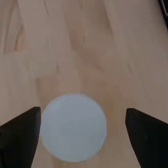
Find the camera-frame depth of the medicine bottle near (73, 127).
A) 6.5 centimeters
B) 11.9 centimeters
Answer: B
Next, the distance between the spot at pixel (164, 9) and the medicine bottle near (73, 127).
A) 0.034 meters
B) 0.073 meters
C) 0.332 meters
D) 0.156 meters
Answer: D
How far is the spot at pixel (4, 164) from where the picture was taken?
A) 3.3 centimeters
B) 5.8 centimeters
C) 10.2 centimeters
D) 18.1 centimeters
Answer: B
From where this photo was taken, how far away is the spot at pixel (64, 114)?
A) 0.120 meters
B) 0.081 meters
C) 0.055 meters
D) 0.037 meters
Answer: A
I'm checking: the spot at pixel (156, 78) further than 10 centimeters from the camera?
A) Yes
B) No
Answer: A
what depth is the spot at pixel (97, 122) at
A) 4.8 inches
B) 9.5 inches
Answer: A
